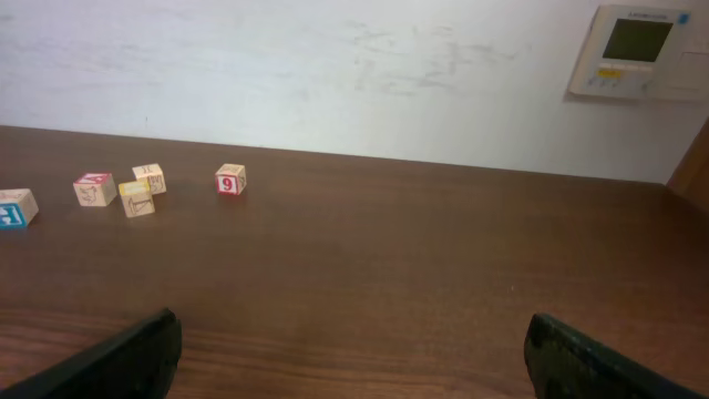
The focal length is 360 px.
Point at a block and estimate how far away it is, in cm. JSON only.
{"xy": [18, 204], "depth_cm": 37.2}
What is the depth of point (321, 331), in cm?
30.0
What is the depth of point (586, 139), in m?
0.607
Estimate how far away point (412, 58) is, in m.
0.547
